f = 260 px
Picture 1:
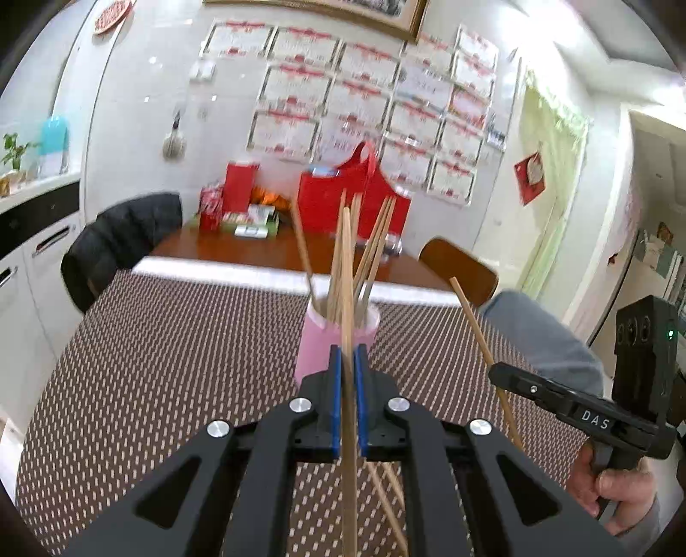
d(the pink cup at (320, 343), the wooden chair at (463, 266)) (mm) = 828
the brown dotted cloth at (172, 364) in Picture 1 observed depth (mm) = 262
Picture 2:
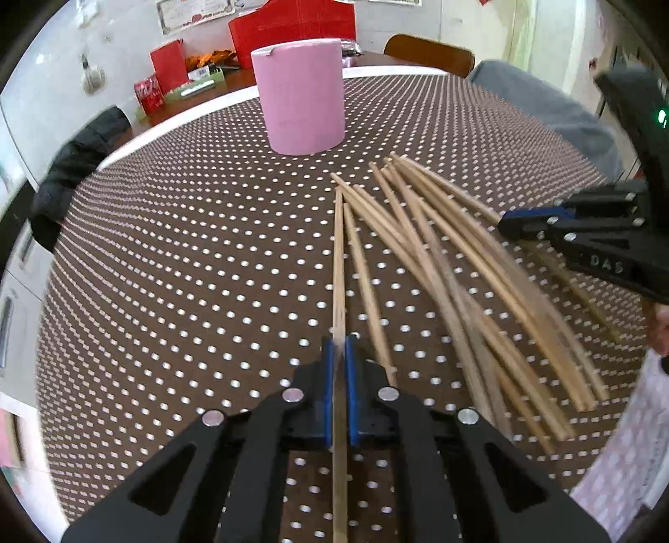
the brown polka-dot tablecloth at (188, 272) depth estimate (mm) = 159
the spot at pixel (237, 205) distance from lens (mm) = 191
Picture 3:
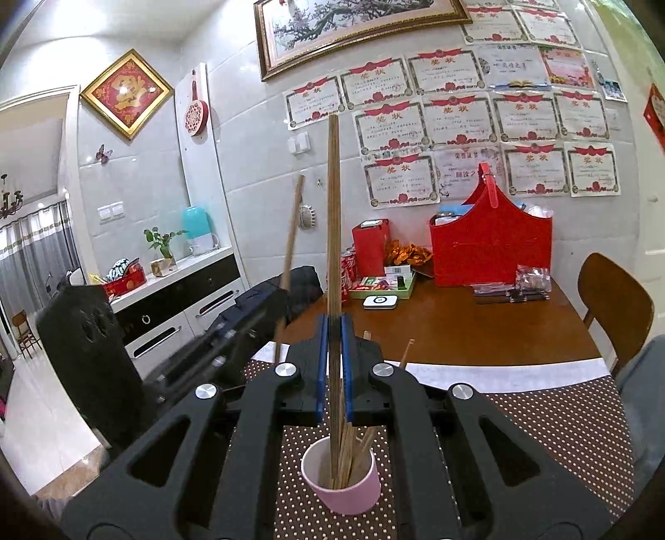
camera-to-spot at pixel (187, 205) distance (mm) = 1435
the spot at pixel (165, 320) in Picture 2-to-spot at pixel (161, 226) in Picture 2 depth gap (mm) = 45
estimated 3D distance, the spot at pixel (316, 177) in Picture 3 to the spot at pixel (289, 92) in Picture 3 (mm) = 426
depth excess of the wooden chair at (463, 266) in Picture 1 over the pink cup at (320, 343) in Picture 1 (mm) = 668
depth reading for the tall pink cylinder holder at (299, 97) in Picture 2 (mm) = 170
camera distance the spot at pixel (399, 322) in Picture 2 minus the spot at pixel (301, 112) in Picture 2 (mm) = -46
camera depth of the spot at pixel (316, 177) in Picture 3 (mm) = 1054
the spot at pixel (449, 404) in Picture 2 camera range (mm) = 110
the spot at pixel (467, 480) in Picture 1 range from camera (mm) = 55
